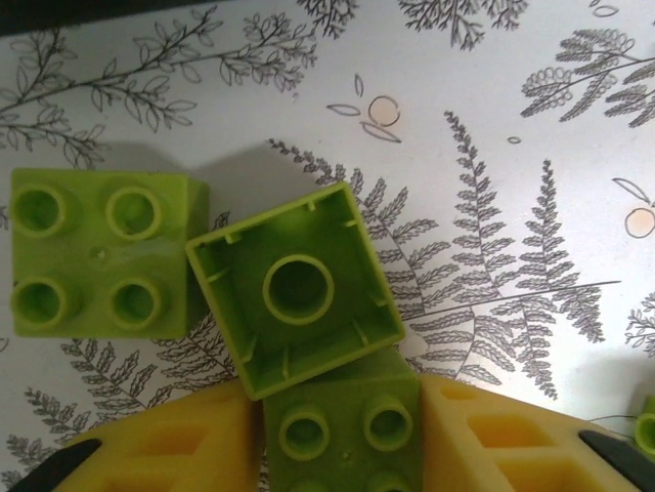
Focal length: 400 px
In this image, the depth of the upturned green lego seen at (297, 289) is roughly 8 cm.
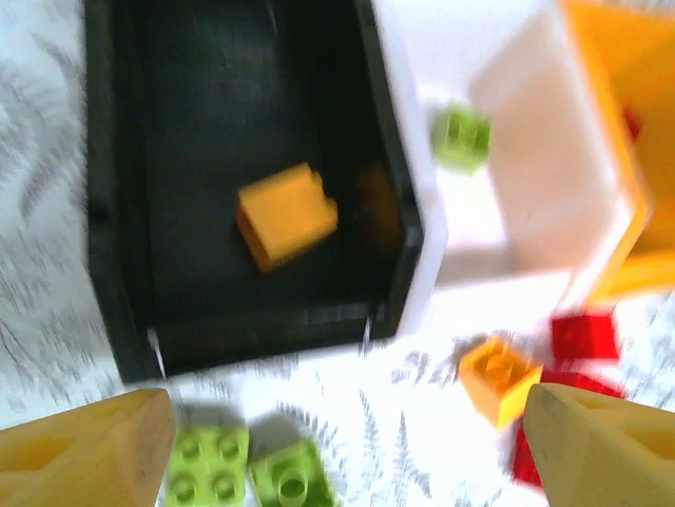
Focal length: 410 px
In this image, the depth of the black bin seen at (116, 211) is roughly 13 cm.
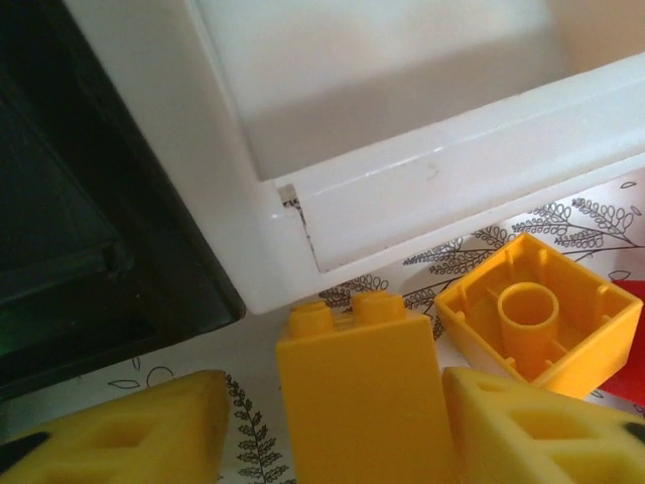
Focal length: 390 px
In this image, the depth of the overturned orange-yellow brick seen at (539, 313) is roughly 10 cm.
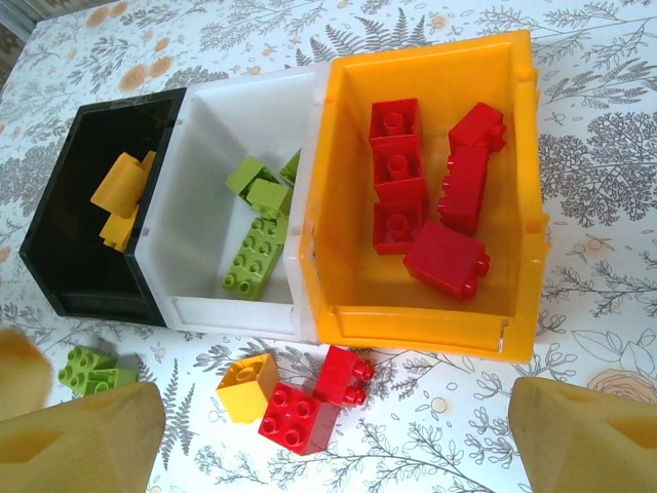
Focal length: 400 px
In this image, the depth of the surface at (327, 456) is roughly 25 cm.
